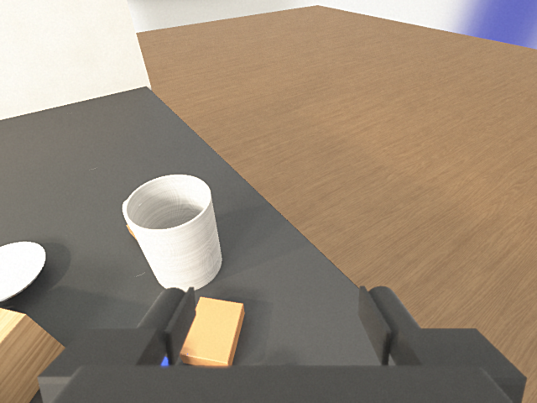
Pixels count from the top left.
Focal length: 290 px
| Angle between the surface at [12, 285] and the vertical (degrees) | 90 |
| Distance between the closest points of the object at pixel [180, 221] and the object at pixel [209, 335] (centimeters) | 2.5 |
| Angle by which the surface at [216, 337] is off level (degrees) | 0 |
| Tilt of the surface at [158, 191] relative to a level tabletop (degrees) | 90 |
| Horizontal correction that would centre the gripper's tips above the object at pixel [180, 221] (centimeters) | 19.5 |
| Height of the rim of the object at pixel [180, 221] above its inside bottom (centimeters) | 10.5 |
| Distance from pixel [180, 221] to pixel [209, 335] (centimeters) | 15.3 |
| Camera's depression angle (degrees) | 42 |
